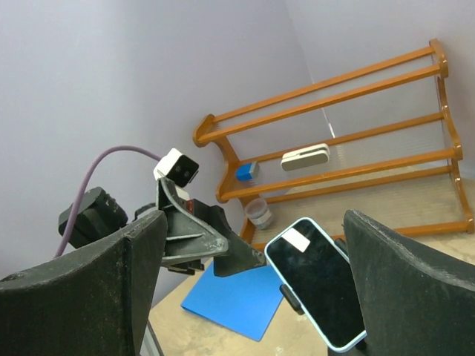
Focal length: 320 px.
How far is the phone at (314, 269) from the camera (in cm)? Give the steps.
Real size ≈ 14.8 cm
Edges: (286, 228), (363, 338)
Apparent size = √((363 − 286)² + (338 − 228)²) = 134 px
Distance = focal length × real size / apparent size = 320 × 14.8 / 134 = 35.3 cm
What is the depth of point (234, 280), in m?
0.724
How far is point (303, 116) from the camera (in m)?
0.875
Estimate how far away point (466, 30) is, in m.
0.518
